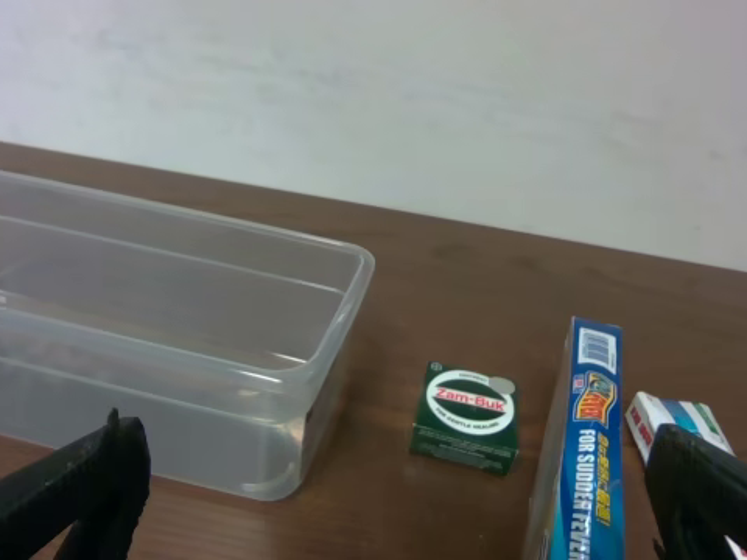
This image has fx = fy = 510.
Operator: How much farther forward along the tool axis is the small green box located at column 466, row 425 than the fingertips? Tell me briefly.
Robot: Still 16.4cm.
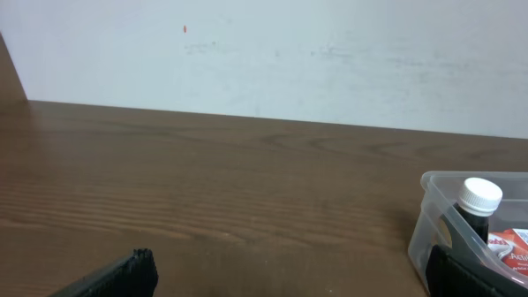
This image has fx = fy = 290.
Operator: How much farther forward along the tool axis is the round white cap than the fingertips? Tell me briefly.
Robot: Still 13.1cm.
